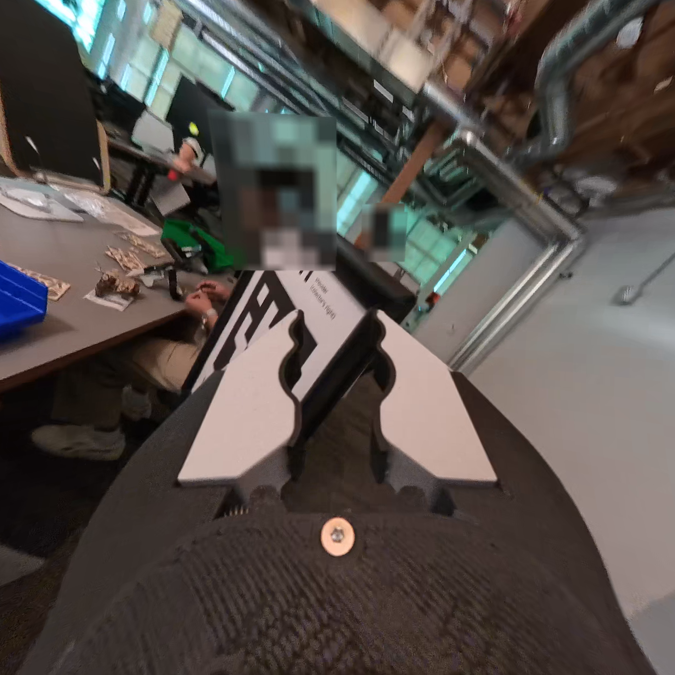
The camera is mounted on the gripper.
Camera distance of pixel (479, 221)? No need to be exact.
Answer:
4.2 metres.
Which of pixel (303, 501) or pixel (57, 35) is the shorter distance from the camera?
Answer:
Pixel (57, 35).
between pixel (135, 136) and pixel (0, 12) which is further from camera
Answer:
Pixel (135, 136).
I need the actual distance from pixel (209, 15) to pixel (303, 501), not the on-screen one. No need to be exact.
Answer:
6.4 metres.
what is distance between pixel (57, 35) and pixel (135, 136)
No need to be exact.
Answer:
3.4 metres.
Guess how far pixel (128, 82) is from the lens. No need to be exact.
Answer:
4.5 metres.
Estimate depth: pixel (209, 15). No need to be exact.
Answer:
4.2 metres.
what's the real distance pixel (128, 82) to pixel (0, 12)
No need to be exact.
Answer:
5.6 metres.
